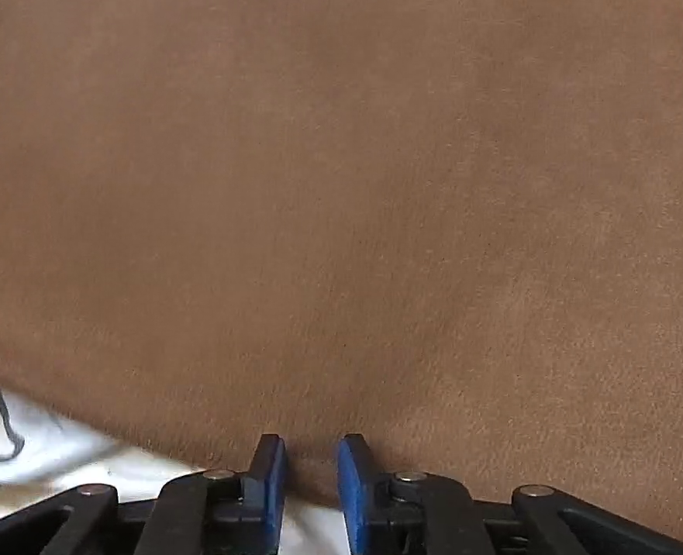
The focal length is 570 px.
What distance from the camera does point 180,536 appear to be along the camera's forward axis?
0.238 ft

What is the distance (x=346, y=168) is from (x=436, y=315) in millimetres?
64

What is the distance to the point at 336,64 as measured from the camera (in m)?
0.23

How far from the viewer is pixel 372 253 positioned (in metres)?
0.20

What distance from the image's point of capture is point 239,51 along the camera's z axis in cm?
24.3

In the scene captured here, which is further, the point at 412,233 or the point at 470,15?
the point at 470,15

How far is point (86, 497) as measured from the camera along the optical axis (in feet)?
0.27

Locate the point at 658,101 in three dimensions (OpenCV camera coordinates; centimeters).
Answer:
(12.3, -6.9, 19.1)

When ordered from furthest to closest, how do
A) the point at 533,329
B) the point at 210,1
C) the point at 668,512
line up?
the point at 210,1
the point at 533,329
the point at 668,512

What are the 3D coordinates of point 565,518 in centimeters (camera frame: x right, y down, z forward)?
(3.6, 3.8, 8.1)

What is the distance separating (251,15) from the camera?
9.83 inches

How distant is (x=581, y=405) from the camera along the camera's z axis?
15.8 centimetres

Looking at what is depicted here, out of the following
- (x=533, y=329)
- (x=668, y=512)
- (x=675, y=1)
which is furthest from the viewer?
(x=675, y=1)

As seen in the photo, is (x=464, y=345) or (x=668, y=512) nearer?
(x=668, y=512)

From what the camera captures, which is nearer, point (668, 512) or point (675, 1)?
point (668, 512)

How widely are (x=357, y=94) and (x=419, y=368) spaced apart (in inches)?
4.37

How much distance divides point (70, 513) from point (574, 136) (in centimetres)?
19.6

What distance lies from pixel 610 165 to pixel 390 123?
83 mm

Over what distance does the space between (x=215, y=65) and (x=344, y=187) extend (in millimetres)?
94

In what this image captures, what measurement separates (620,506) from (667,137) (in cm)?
13.4

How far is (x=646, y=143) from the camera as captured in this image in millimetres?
188

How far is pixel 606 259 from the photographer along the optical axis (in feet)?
0.59

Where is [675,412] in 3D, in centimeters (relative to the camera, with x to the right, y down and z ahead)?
(10.0, 3.9, 14.7)
